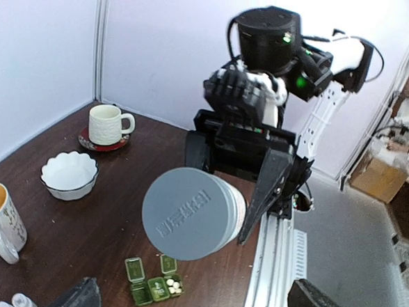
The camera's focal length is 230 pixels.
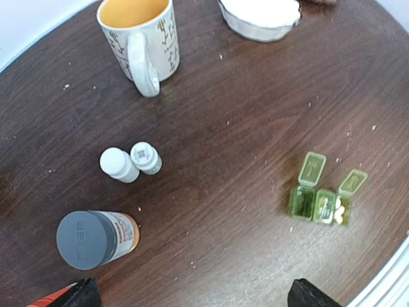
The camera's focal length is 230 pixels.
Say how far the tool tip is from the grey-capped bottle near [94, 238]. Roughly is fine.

~12 centimetres

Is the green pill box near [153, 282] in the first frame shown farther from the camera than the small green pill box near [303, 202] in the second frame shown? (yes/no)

yes

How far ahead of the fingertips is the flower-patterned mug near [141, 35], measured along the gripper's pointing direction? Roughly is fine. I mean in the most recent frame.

~19 centimetres

